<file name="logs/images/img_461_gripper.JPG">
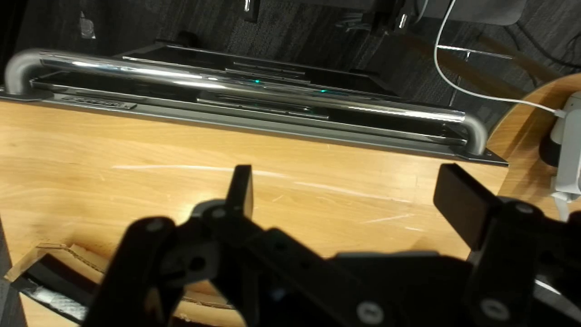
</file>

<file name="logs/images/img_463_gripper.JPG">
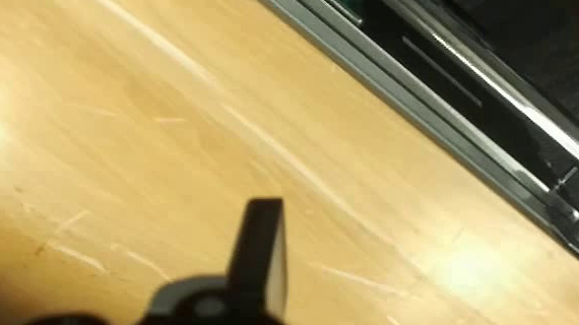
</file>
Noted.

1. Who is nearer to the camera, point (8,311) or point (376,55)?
point (376,55)
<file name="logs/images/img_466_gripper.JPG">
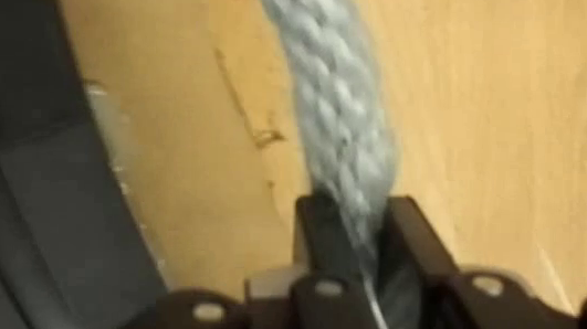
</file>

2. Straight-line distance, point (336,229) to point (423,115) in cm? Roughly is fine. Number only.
18
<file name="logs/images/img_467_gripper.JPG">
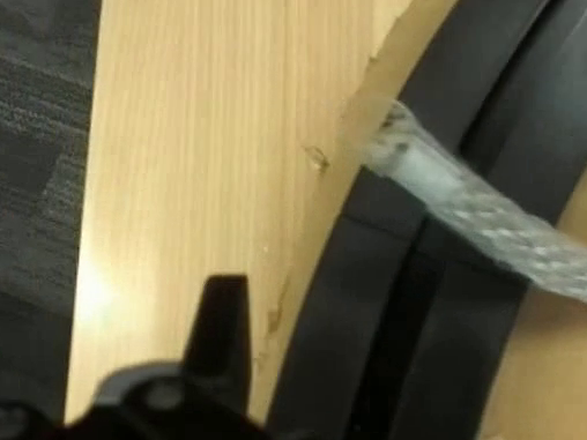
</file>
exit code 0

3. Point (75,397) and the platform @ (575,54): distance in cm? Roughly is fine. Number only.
25
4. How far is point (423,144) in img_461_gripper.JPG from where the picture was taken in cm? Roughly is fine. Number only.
47
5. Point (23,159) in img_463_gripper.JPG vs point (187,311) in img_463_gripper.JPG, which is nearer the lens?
point (187,311) in img_463_gripper.JPG
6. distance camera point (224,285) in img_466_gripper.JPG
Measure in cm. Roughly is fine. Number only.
25
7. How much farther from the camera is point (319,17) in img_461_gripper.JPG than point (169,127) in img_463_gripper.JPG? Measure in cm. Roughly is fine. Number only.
73
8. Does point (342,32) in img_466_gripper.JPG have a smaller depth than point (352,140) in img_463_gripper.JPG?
Yes.
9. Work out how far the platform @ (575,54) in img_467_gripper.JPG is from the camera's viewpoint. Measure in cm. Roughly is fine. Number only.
27
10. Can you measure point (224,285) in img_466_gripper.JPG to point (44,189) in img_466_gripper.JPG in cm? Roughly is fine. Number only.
8
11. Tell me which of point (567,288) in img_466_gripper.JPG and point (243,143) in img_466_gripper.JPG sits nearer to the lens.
point (243,143) in img_466_gripper.JPG
